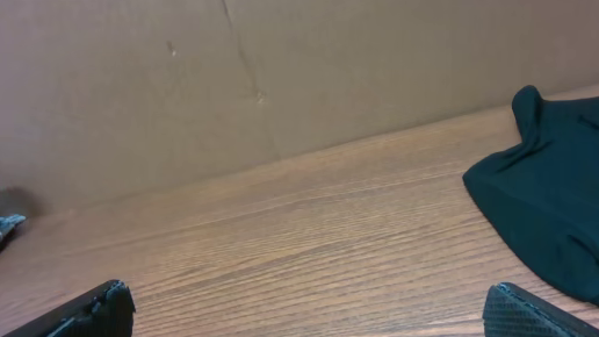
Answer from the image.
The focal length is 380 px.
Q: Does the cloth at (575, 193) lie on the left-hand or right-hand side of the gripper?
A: right
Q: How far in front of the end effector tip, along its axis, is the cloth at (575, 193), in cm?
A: around 24.3 cm
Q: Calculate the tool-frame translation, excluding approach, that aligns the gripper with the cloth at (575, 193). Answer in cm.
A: 25.4 cm to the right, 10.3 cm down
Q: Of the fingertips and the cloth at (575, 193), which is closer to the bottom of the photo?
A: the fingertips
